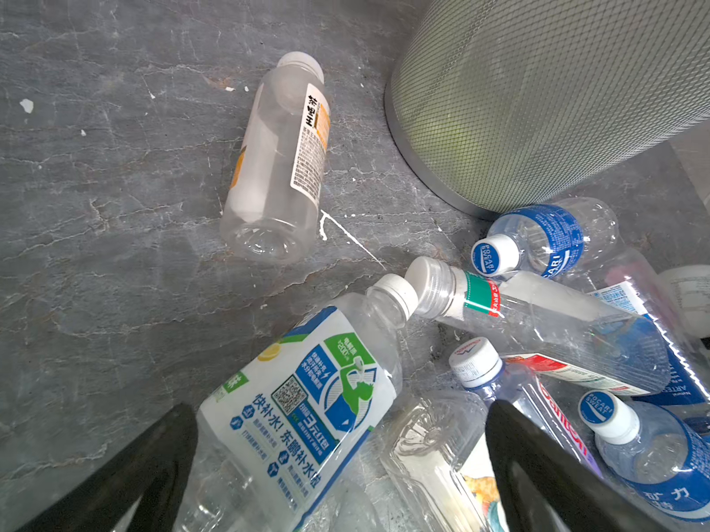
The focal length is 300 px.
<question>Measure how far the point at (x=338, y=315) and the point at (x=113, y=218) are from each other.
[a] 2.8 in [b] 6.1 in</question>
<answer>b</answer>
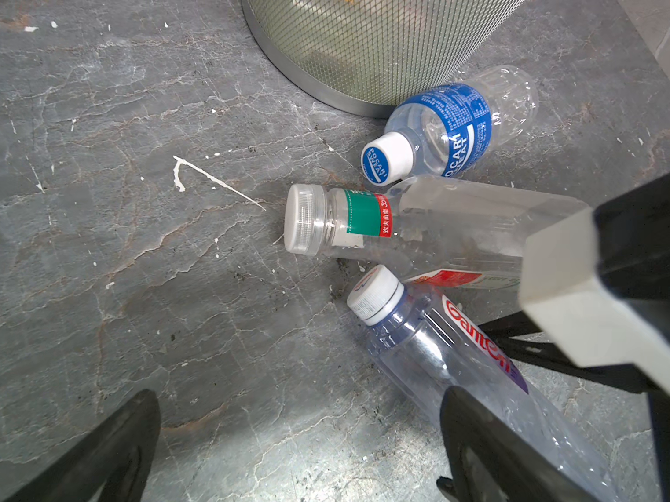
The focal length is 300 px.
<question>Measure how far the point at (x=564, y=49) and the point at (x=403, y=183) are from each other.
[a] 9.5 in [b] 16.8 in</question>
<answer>b</answer>
